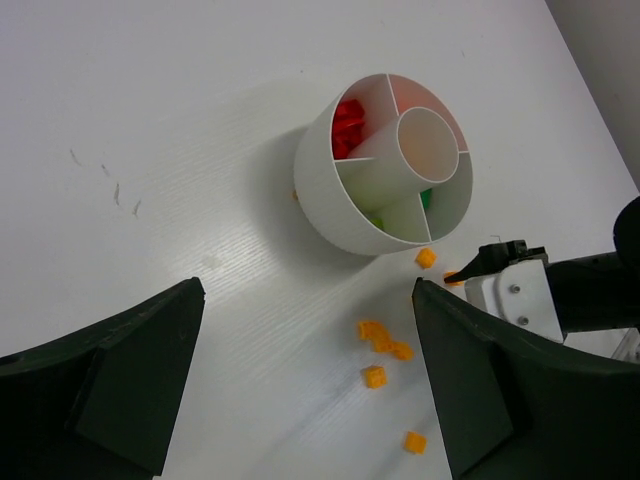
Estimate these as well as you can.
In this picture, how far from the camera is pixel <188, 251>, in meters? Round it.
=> Looks like 0.32 meters.
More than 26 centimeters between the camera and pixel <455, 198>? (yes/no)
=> yes
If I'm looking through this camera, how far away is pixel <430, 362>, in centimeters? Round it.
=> It's about 13 centimeters away.
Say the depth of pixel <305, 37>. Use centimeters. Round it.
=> It's about 41 centimeters away.
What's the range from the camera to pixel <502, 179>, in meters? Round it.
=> Roughly 0.52 meters.
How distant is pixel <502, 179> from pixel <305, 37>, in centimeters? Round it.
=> About 31 centimeters apart.
